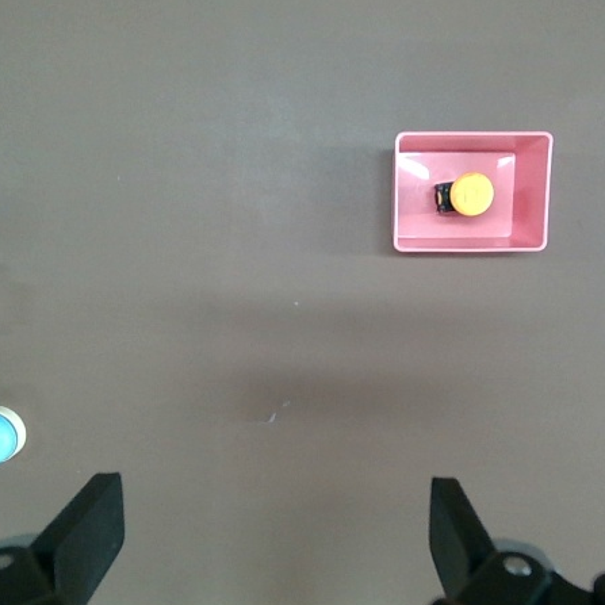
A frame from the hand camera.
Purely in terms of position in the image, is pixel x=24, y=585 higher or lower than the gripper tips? lower
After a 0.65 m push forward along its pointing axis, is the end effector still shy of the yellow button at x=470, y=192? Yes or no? no
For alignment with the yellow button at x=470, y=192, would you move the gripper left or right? right
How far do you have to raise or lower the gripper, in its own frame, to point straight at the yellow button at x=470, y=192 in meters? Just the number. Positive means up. +0.120
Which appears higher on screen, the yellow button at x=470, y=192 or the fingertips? the yellow button at x=470, y=192
